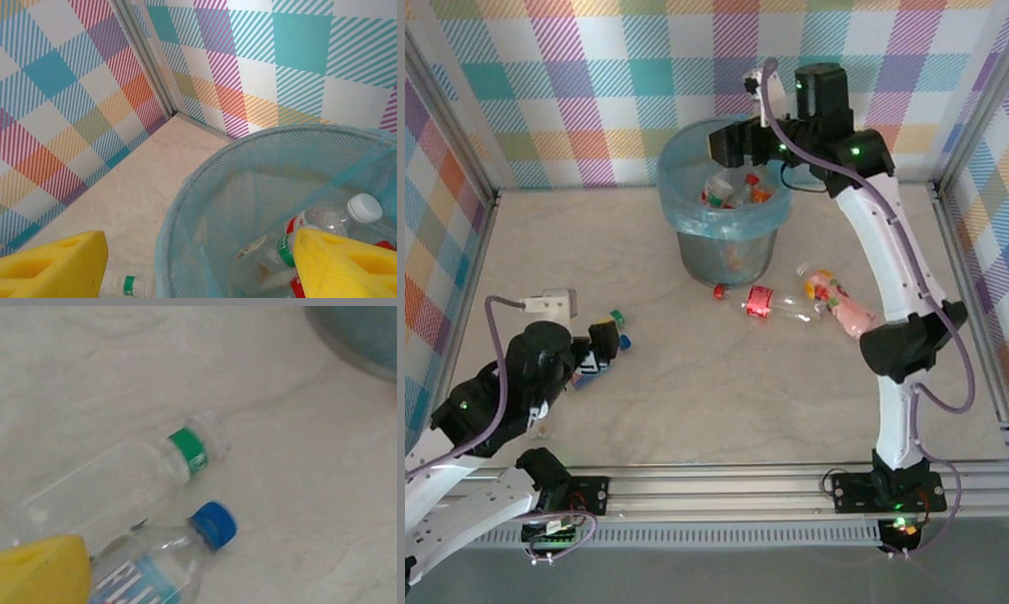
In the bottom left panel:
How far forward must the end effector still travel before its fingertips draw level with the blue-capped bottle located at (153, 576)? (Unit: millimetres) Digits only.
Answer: 125
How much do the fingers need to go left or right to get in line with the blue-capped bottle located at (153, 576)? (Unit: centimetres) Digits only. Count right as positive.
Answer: -6.2
